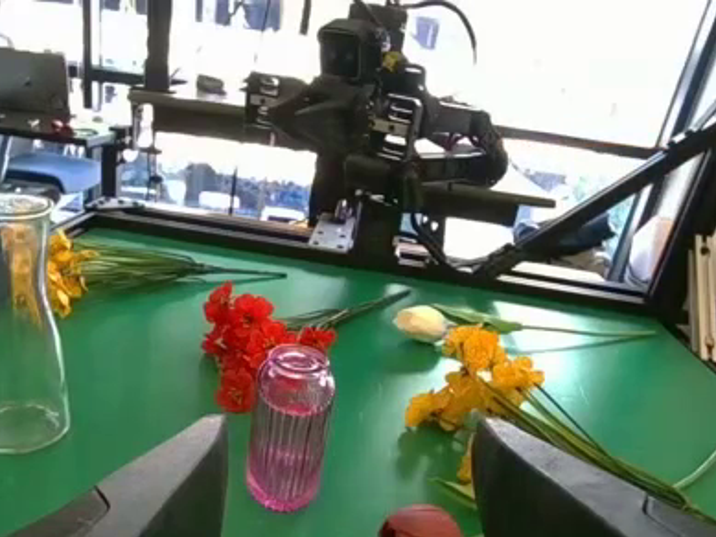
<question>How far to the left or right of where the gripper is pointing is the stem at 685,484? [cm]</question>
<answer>Right: 25.8 cm.</answer>
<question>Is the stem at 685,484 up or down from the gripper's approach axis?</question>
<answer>Down.</answer>
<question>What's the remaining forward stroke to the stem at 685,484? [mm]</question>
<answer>Roughly 257 mm.</answer>
